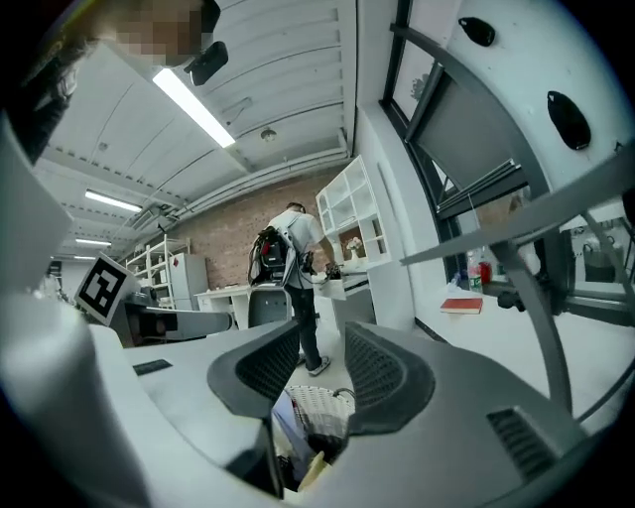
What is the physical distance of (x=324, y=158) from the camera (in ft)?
7.16

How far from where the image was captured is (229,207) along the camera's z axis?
9.008ft

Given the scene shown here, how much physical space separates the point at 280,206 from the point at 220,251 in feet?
4.97

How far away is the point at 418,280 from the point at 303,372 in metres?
1.28

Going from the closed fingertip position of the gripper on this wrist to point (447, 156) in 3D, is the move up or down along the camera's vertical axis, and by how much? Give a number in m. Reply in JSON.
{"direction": "up", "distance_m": 0.800}

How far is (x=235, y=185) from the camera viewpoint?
231.4 centimetres

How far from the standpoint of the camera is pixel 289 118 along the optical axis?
65.81 inches

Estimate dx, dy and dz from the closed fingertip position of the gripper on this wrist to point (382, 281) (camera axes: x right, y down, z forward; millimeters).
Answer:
(532, 217, 1070)

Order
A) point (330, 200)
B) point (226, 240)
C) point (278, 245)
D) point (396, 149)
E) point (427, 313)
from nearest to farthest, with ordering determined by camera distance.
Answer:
point (278, 245), point (427, 313), point (396, 149), point (330, 200), point (226, 240)

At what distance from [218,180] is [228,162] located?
0.58m

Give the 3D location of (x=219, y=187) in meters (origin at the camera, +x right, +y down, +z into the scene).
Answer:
(-2.128, -1.324, 2.748)

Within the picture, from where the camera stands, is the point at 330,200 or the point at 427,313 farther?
the point at 330,200

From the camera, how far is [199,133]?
4.644 ft

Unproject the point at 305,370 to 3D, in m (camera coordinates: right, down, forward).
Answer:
(-0.117, 1.015, 1.049)

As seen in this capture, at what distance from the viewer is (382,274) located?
1.19m

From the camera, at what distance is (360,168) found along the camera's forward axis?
5.096 feet

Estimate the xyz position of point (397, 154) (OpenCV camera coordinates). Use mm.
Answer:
(773, -935, 1247)

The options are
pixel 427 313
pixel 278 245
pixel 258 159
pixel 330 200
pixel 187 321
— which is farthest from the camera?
pixel 258 159

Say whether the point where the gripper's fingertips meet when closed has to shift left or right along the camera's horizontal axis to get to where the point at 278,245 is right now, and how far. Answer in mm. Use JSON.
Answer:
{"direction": "left", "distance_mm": 253}

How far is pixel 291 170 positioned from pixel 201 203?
1963 mm

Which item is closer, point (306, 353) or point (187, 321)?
point (187, 321)

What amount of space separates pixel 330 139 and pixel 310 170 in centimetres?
64.5

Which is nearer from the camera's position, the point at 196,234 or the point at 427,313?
the point at 427,313

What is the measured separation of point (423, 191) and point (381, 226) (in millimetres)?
521

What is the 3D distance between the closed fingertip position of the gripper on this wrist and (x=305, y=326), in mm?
1017

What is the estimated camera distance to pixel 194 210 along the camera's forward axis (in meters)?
2.60

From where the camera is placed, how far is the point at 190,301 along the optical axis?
208.3 cm
